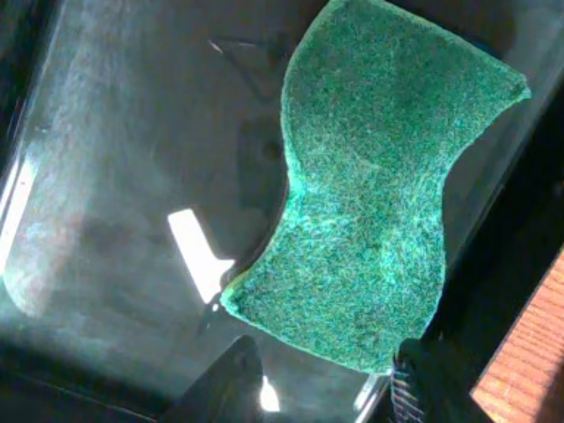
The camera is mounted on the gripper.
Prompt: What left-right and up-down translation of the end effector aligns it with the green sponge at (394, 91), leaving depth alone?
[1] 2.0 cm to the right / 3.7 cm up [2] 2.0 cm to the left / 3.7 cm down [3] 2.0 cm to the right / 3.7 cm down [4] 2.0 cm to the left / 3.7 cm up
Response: [1] 2.0 cm to the right / 3.7 cm up

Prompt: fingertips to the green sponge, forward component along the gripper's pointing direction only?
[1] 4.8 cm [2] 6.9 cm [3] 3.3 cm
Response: [2] 6.9 cm

